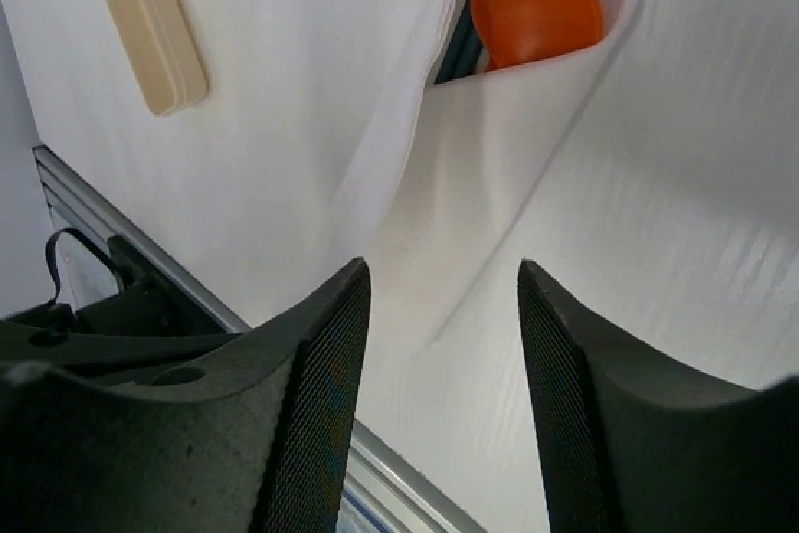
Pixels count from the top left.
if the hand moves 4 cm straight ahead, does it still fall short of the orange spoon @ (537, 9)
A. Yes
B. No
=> A.
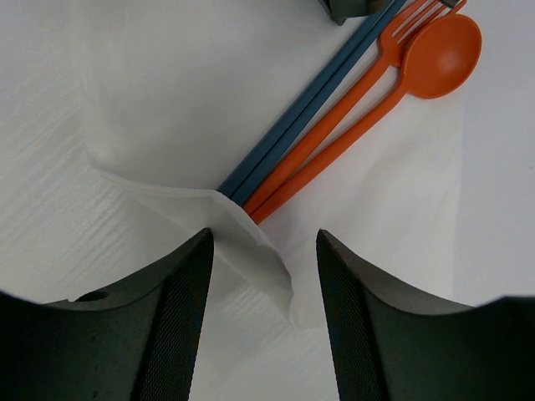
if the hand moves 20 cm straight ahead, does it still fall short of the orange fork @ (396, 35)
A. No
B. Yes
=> A.
